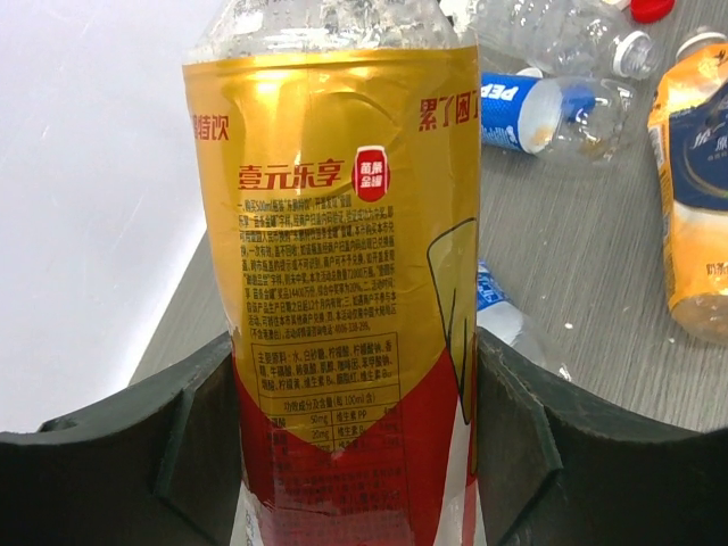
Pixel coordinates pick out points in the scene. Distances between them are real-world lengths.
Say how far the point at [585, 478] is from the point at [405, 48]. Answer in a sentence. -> The distance is about 7.3 cm.
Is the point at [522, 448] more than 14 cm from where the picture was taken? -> nope
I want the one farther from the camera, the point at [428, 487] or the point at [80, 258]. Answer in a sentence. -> The point at [80, 258] is the farther one.
